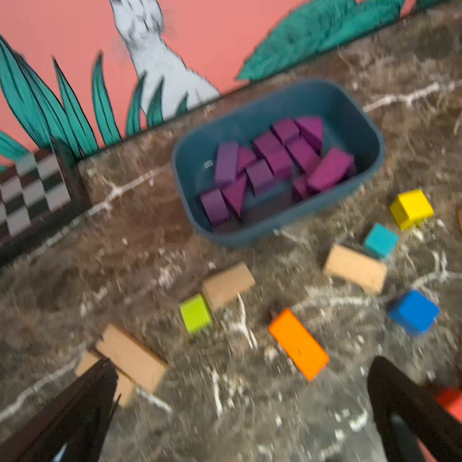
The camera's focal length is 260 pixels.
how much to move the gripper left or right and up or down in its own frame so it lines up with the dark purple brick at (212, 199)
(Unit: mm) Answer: Left 38 mm, down 41 mm
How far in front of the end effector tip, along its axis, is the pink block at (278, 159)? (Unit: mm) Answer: 287 mm
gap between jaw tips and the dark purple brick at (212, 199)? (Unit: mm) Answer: 267 mm
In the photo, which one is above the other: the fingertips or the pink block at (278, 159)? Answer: The pink block at (278, 159)
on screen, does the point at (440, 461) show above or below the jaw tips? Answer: Below
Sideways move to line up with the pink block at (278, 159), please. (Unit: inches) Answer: Right 2.0 in
